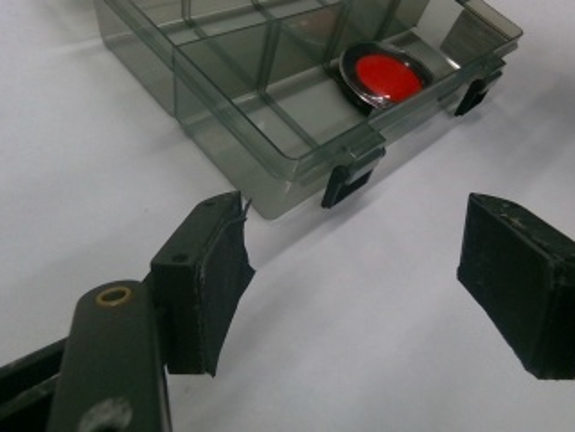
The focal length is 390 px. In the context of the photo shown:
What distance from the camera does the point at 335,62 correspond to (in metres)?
0.228

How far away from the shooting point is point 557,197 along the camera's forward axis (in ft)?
0.708

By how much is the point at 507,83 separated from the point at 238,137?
22.8 centimetres

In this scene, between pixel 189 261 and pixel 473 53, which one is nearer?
pixel 189 261

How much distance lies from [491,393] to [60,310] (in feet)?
0.516

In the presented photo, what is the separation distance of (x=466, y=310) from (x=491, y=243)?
10.2cm

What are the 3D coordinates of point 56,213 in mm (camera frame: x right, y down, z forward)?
(-83, -1, 145)

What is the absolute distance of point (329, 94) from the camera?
0.699 ft

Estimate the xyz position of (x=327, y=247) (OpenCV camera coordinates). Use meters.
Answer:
(0.017, 0.013, 0.163)

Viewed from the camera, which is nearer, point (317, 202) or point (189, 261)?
point (189, 261)

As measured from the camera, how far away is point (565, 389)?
0.502ft

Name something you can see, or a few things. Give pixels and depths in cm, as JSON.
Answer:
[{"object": "red disc", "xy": [381, 76], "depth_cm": 21.9}]

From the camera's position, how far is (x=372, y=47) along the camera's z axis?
0.230m

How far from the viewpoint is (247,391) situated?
128 millimetres

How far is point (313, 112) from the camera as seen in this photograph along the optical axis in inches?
7.97

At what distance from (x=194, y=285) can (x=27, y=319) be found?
90 millimetres

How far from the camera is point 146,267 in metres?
0.142

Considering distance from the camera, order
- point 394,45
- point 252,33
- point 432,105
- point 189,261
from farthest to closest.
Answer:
point 394,45 > point 432,105 > point 252,33 > point 189,261
